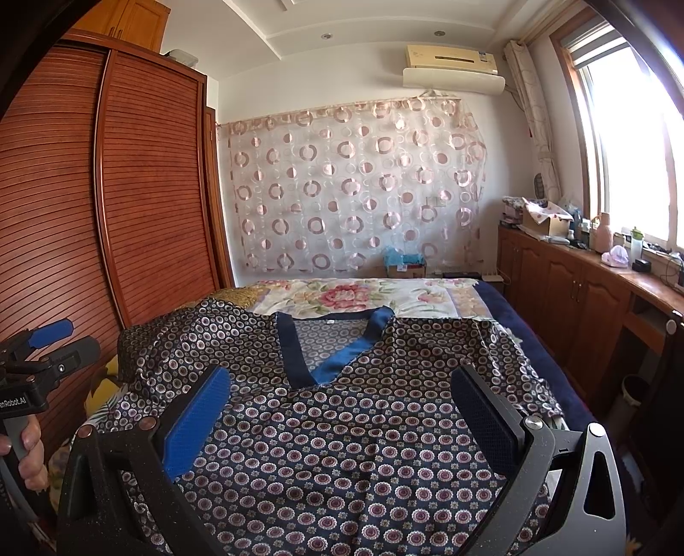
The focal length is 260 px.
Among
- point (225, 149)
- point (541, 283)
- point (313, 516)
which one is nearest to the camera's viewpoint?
point (313, 516)

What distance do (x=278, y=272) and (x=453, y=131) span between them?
77.57 inches

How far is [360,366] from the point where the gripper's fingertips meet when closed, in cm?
26.1

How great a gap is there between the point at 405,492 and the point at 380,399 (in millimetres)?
136

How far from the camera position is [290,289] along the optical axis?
58.52 inches

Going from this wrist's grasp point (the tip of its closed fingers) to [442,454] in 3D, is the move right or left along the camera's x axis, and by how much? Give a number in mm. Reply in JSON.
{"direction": "right", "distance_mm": 101}

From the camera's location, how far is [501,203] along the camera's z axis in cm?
185.3

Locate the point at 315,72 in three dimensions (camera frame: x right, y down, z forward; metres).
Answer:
(-0.221, -1.882, 1.690)

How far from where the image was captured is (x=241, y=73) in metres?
1.738

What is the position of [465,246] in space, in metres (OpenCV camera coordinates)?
(1.038, -0.366, 2.023)

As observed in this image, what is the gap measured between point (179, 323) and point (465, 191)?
83.78 inches

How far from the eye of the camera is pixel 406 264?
6.467 ft

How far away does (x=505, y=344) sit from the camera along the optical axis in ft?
1.237

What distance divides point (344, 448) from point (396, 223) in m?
2.020

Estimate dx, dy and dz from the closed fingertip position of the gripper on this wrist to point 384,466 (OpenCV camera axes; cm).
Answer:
(4.1, 13.4, 8.4)

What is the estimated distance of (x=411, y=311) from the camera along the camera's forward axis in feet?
3.770

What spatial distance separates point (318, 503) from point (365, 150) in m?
2.173

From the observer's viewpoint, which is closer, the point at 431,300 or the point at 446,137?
the point at 431,300

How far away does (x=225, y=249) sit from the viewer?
2296 millimetres

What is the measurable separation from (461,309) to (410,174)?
1295mm

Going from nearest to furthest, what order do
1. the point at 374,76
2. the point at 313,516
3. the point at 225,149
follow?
the point at 313,516 < the point at 374,76 < the point at 225,149

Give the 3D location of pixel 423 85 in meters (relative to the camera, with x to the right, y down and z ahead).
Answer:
(0.665, -1.652, 1.578)

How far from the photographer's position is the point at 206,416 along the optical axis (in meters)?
0.083

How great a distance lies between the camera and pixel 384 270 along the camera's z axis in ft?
7.246

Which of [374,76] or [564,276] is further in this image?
[374,76]

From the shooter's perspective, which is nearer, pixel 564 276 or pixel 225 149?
pixel 564 276

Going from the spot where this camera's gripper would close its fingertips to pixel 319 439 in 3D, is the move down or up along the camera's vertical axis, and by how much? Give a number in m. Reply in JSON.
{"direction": "down", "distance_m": 0.126}
